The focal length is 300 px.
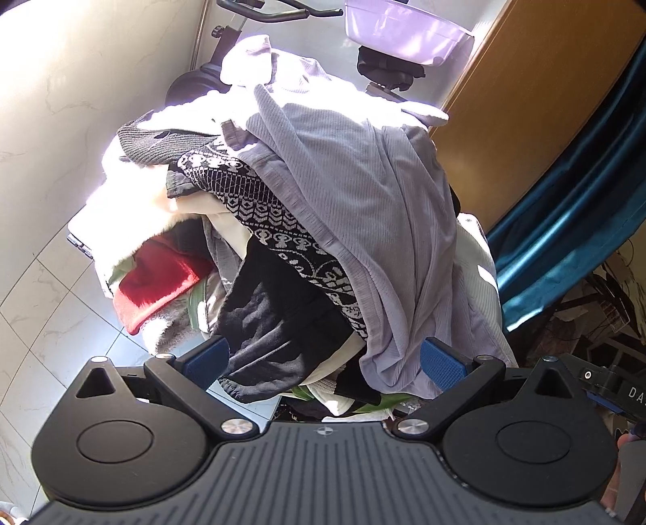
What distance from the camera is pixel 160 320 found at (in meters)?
0.44

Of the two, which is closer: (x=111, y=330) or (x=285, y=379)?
(x=285, y=379)

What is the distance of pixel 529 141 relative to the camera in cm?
53.9

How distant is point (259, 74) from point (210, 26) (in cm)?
111.0

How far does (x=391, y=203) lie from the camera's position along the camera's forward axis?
35.6cm

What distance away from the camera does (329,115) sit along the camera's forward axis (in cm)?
36.6

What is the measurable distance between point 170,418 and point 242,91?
41.6 cm

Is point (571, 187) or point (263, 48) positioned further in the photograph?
point (571, 187)

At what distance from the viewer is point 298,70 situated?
41.7 centimetres

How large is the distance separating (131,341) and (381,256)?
35.13 inches

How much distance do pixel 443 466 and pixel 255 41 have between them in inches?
21.62

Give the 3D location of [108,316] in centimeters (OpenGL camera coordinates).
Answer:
(-72.5, -18.5, -84.4)

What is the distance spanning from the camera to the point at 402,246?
0.36 meters

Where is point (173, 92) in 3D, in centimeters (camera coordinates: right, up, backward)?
(-61.7, 72.4, -102.6)

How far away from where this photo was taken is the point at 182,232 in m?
0.41

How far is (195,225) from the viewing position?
0.41 m

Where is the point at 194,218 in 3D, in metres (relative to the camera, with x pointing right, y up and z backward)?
(-0.181, 0.065, -0.409)

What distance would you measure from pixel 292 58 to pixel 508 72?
45.7cm

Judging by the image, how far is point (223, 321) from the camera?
41.8cm

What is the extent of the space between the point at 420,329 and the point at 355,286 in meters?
0.14

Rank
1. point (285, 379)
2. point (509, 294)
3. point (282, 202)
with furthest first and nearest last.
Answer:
point (509, 294)
point (285, 379)
point (282, 202)

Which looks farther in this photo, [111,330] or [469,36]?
[111,330]

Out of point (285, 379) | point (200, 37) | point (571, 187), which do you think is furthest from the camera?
point (200, 37)
